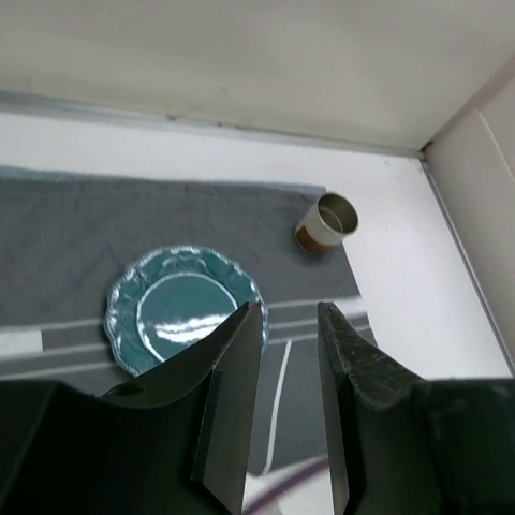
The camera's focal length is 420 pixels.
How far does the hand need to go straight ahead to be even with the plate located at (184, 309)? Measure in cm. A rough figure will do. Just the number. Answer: 21
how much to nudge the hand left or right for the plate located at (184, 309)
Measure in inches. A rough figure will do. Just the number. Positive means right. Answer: -6
